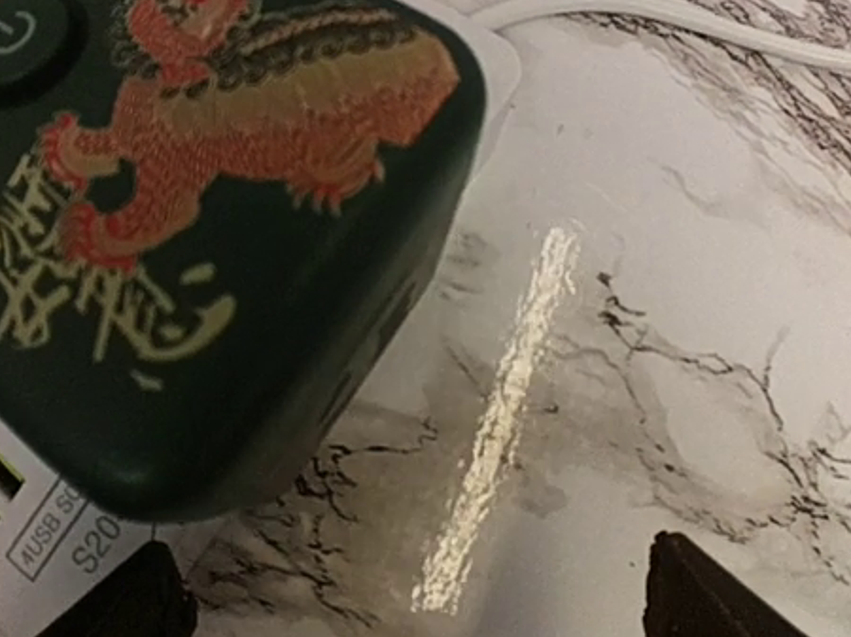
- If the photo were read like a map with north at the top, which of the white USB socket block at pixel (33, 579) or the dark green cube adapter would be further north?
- The dark green cube adapter.
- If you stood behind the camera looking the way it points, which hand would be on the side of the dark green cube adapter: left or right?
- Left.
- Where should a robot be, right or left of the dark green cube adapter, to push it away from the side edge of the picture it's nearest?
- Left.
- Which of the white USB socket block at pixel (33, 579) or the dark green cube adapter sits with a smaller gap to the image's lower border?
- The white USB socket block.
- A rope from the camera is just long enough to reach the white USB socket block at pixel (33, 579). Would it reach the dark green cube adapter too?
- Yes.
